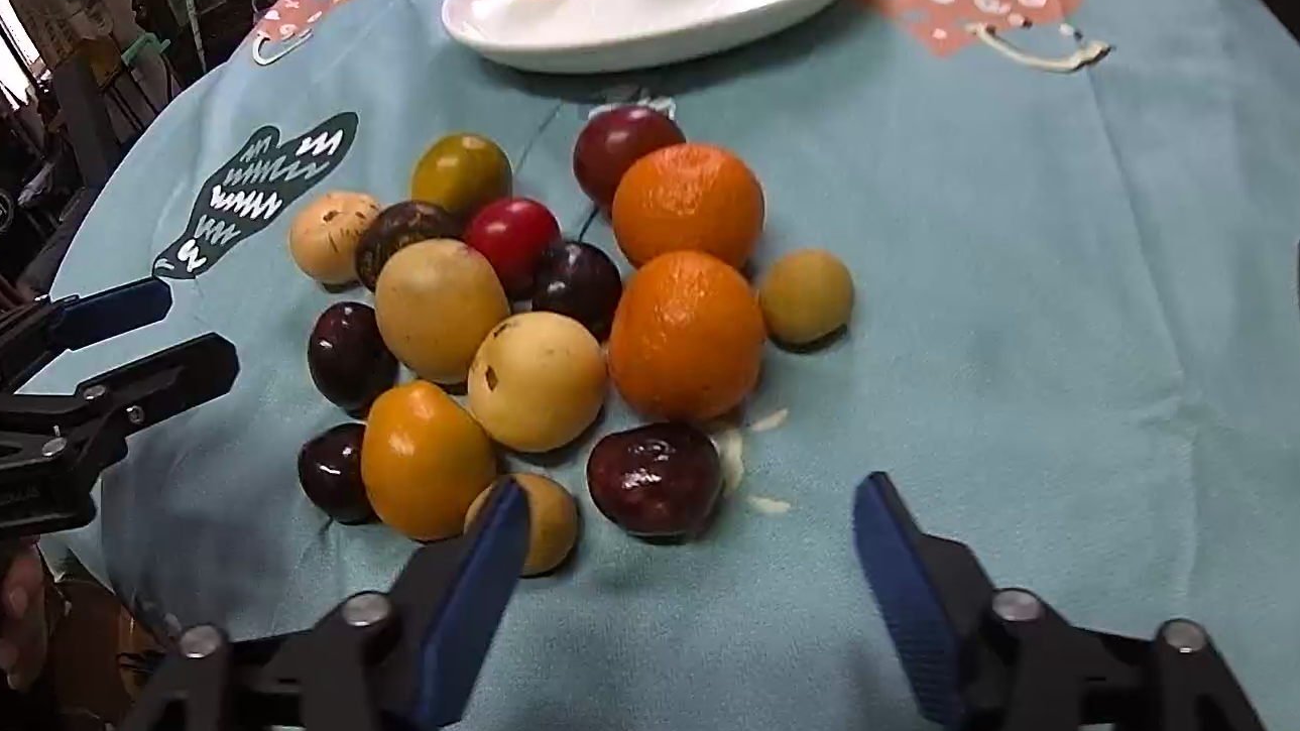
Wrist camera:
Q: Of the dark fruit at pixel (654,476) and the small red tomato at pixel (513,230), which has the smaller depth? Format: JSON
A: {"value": "dark fruit"}
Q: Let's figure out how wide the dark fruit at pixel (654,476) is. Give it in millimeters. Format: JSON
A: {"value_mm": 32}
